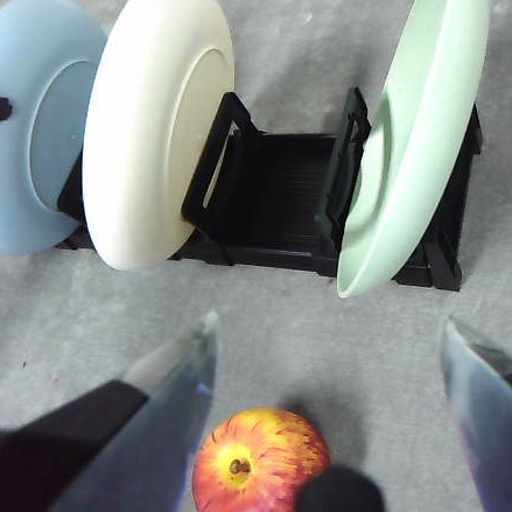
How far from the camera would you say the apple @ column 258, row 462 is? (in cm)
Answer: 27.2
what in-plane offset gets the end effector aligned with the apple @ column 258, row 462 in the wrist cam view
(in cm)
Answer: 3.7 left / 13.8 down
